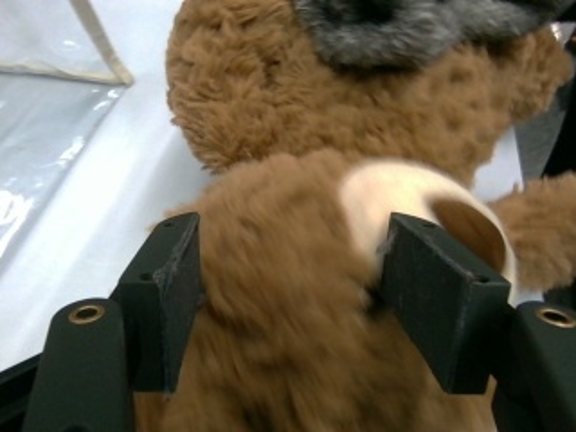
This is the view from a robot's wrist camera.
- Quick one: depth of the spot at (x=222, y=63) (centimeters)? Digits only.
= 17.8
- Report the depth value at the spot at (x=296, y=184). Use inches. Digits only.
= 4.4
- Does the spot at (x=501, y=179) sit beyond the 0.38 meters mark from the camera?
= No
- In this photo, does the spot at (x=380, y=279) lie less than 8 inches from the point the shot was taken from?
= Yes
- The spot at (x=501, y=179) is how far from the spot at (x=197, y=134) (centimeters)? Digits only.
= 19.6
